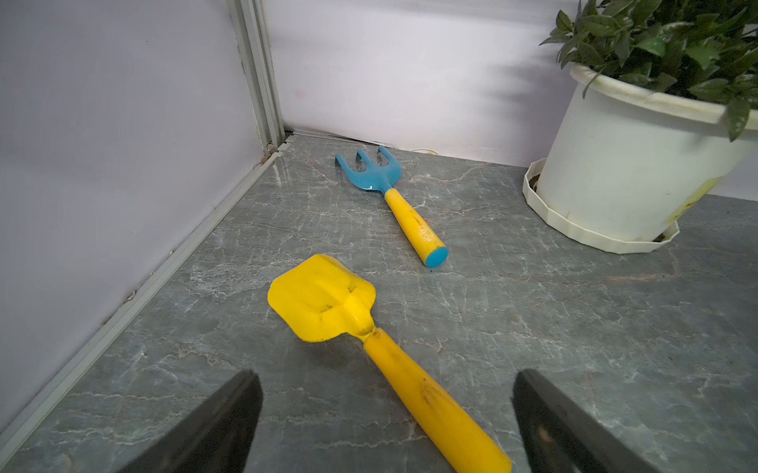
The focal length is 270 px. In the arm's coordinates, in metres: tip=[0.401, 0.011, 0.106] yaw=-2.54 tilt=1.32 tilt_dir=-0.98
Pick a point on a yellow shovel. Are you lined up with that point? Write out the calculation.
Yellow shovel: pixel (322, 299)
Going straight down, the gripper lands at: (373, 452)
Gap right in the image ≈ -0.041 m
Gap up in the image ≈ 0.082 m
Image right, in the arm's axes = (cos(yaw), sin(yaw)) = (cos(-2.54), sin(-2.54)) = (-0.824, -0.566)
Image up, in the arm's axes = (-sin(yaw), cos(yaw)) = (0.566, -0.824)
Move = gap right · image right + gap up · image up = -0.041 · (-0.824, -0.566) + 0.082 · (0.566, -0.824) = (0.080, -0.044) m
Target = tip + move = (0.401, 0.011) + (0.080, -0.044) = (0.481, -0.033) m
Distance to move = √(0.080² + (-0.044)²) = 0.091 m
Lined up (within 0.02 m)? 0.091 ≥ 0.02, so no
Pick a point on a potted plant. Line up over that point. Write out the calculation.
Potted plant: pixel (659, 127)
Going straight down, the gripper lands at: (373, 452)
Gap right in the image ≈ 0.214 m
Gap up in the image ≈ 0.169 m
Image right, in the arm's axes = (cos(yaw), sin(yaw)) = (cos(-2.54), sin(-2.54)) = (-0.824, -0.566)
Image up, in the arm's axes = (-sin(yaw), cos(yaw)) = (0.566, -0.824)
Move = gap right · image right + gap up · image up = 0.214 · (-0.824, -0.566) + 0.169 · (0.566, -0.824) = (-0.081, -0.260) m
Target = tip + move = (0.401, 0.011) + (-0.081, -0.260) = (0.320, -0.249) m
Distance to move = √((-0.081)² + (-0.260)²) = 0.272 m
Lined up to begin with (within 0.02 m)? 0.272 ≥ 0.02, so no
